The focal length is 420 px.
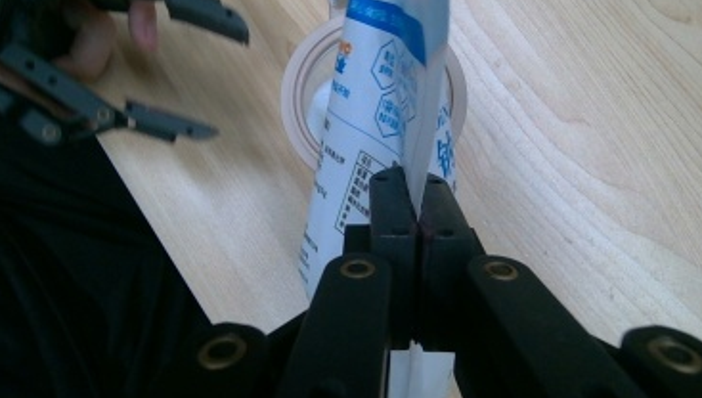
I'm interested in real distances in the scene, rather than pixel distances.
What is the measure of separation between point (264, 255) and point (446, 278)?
20.0 centimetres

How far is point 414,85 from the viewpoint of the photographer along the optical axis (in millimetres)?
106

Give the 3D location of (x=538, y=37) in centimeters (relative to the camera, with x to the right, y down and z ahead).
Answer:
(12.2, -10.5, 26.1)

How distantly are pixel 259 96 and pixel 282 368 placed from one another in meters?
0.23

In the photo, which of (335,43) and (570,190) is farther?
(570,190)

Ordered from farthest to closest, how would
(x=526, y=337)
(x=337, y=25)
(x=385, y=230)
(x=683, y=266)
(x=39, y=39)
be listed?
(x=683, y=266) → (x=39, y=39) → (x=337, y=25) → (x=385, y=230) → (x=526, y=337)

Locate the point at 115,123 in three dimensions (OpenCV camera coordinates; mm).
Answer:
(-104, -34, 188)

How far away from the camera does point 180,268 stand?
0.881ft

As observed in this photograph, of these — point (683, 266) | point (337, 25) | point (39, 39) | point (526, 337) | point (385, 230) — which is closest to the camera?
point (526, 337)

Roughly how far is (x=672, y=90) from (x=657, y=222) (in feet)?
0.28

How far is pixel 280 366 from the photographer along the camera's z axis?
0.207 feet

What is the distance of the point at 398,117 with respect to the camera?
12.5cm

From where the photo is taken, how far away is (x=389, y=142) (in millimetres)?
130

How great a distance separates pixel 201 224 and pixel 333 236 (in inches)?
6.00

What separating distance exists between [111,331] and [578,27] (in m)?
0.38

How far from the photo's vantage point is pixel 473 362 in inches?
2.86

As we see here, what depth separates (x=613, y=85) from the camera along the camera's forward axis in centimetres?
25.6

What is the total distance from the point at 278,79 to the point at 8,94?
0.14 meters

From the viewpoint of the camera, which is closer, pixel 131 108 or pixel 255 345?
pixel 255 345

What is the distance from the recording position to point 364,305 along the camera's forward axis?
64 mm

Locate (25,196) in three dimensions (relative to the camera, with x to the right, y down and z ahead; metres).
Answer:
(-0.228, -0.002, 0.301)

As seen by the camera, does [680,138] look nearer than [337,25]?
No

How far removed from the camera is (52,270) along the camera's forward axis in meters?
0.29
